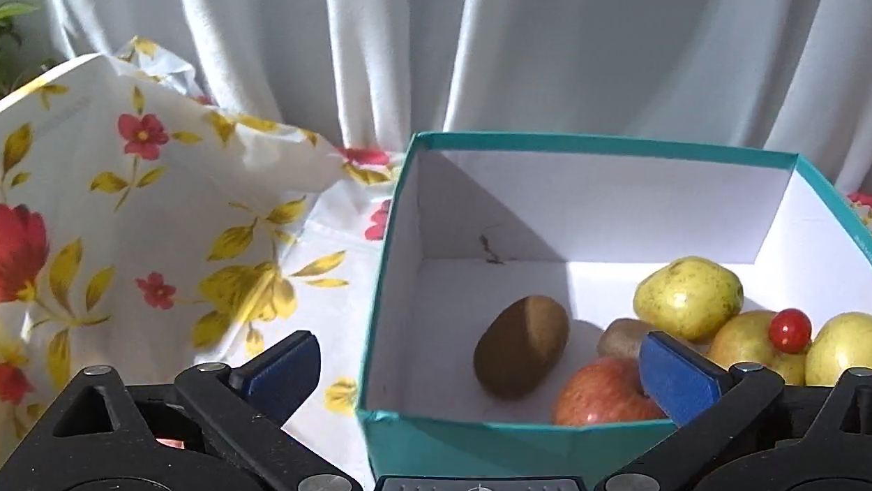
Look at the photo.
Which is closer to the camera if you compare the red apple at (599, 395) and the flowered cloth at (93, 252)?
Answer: the red apple
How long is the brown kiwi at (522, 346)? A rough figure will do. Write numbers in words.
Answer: seven centimetres
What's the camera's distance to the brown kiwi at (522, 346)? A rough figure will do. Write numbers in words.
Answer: twenty-eight centimetres
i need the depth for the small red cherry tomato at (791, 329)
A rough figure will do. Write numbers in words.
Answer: twenty-five centimetres
